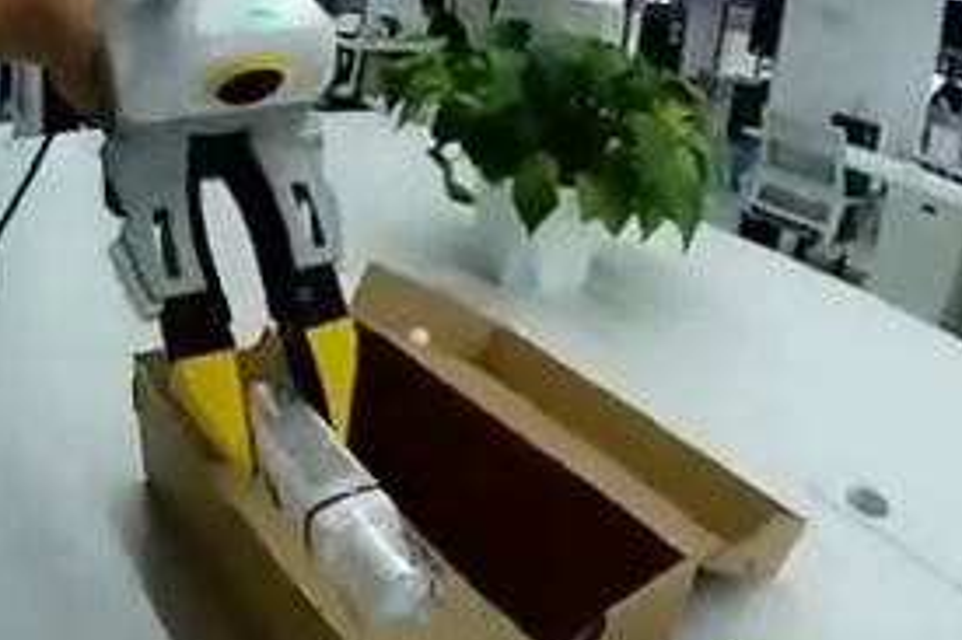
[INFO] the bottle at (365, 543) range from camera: 0.209 m.
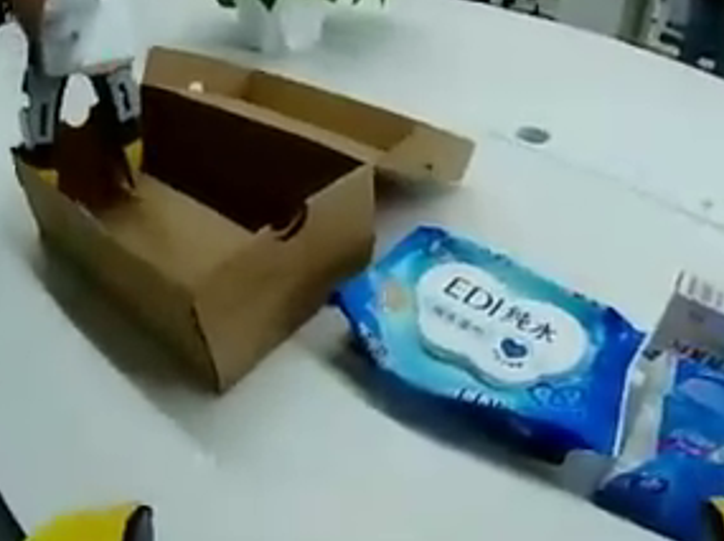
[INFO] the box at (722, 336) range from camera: 0.305 m.
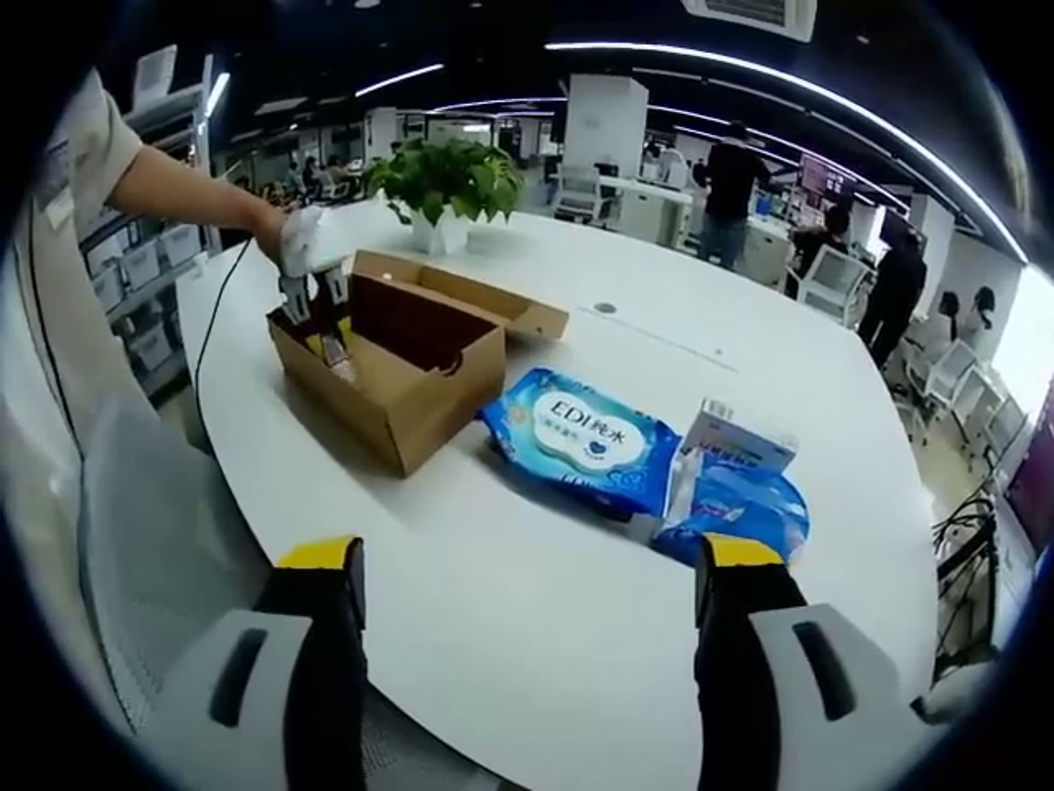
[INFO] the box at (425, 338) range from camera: 0.416 m.
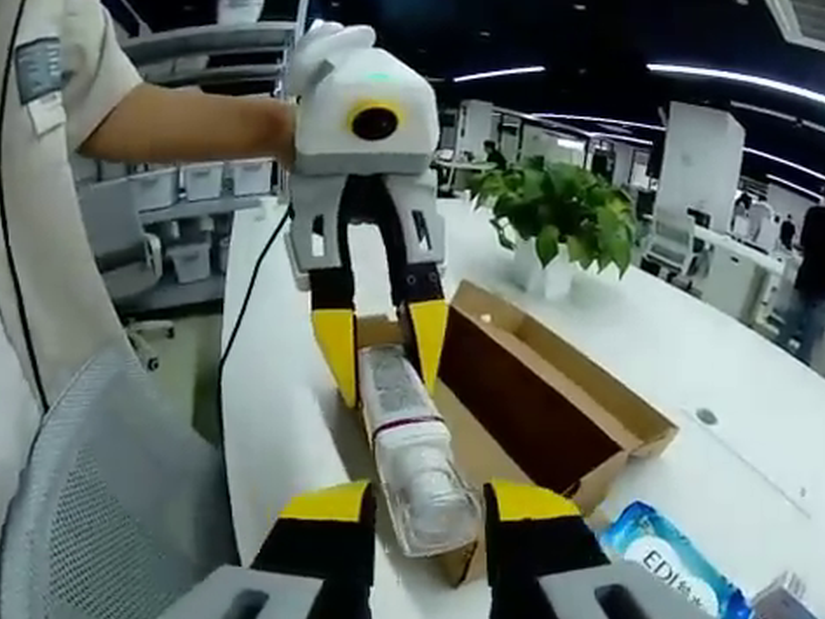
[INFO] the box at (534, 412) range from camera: 0.348 m.
